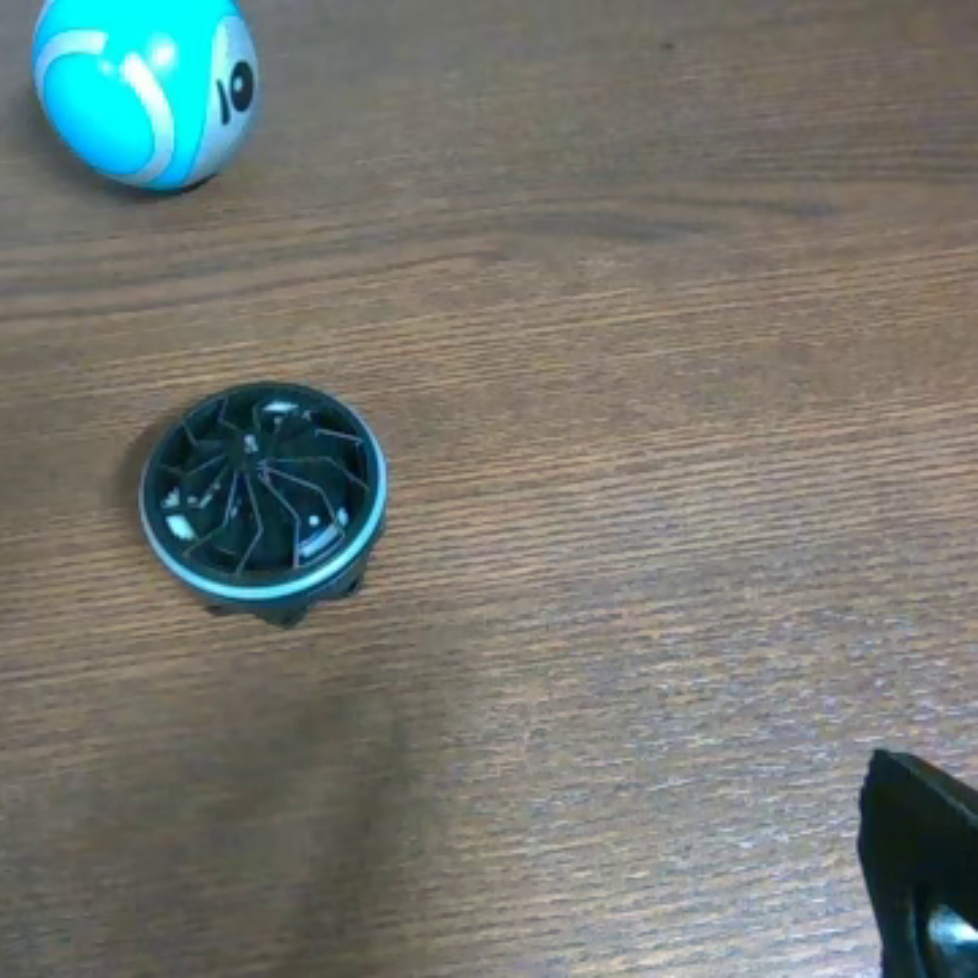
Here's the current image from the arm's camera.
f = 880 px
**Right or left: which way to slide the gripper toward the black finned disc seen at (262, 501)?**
left

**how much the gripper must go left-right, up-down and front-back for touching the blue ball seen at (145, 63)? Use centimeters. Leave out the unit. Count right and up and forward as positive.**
(-6, 8, 17)

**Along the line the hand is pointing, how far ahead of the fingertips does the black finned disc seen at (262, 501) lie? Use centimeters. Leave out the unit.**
9

